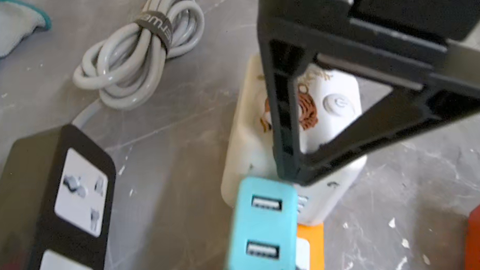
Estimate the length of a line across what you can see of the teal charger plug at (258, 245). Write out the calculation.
Physical size ≈ 2.5 cm
Endpoints: (229, 241), (294, 252)
Apparent size = √((294 - 229)² + (252 - 241)²) = 66 px
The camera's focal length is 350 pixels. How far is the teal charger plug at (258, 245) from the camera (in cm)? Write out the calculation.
Depth = focal length × physical size / apparent size = 350 × 2.5 / 66 = 13.3 cm
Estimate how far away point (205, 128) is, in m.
0.26
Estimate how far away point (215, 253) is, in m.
0.20
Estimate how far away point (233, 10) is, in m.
0.35
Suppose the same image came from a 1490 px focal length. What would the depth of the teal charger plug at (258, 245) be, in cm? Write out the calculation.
Depth = focal length × physical size / apparent size = 1490 × 2.5 / 66 = 56.4 cm
